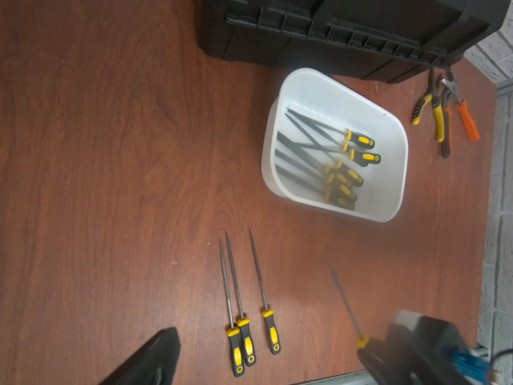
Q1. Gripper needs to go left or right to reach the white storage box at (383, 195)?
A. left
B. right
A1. B.

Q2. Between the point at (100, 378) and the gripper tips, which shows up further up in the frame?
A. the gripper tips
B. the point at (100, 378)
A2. A.

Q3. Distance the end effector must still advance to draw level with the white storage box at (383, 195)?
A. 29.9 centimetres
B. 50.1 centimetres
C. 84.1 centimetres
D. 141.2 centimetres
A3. A.

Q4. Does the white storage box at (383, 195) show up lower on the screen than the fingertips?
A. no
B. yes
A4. A.

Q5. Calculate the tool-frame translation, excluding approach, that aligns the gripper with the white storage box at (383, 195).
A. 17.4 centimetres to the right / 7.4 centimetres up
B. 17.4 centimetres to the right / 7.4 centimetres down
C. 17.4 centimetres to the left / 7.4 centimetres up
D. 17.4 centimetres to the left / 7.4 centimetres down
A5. B.

